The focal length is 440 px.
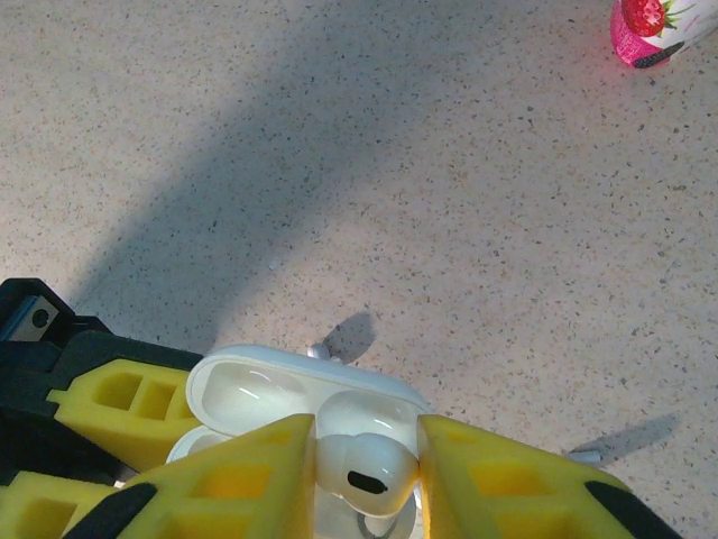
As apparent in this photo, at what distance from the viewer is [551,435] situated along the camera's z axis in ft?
0.915

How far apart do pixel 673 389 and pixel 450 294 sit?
146mm

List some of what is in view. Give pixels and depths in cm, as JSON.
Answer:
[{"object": "open lid", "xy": [256, 393], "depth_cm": 10.4}, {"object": "pink cup", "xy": [651, 27], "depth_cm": 24.9}]

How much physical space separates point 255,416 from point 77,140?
1.384 ft

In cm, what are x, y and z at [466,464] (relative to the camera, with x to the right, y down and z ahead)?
(1.7, 3.0, 6.9)

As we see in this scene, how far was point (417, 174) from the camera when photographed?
0.323m

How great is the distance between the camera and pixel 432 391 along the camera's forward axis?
0.301 metres

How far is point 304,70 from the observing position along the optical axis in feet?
1.175

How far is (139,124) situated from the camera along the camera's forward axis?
39.4cm

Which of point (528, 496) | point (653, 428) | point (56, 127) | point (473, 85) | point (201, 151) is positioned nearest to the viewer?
point (528, 496)

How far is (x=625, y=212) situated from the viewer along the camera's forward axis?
0.284m

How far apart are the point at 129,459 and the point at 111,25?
0.452m

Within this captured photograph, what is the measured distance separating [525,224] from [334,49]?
0.206 metres

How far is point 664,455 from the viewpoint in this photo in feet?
0.860

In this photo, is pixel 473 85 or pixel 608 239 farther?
pixel 473 85

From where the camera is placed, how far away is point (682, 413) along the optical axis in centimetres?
26.2

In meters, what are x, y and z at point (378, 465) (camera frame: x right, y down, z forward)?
(0.004, 0.038, 0.086)

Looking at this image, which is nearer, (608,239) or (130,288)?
(608,239)
